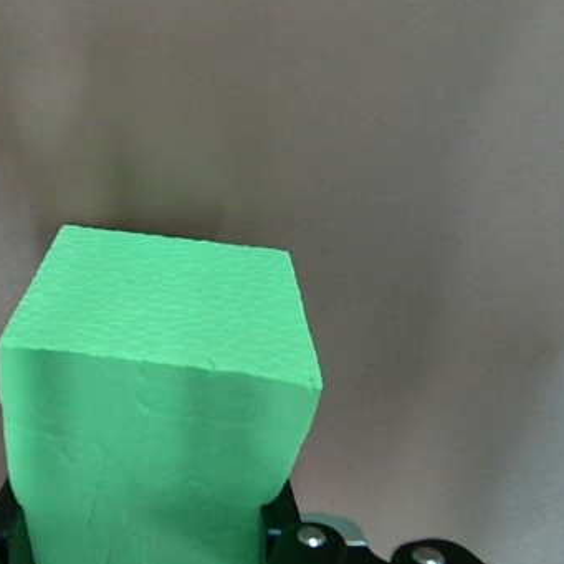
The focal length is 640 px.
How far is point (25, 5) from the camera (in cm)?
14.3
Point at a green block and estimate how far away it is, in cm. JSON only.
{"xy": [161, 376], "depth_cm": 11.1}
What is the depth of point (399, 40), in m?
0.16
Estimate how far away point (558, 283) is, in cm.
19.9
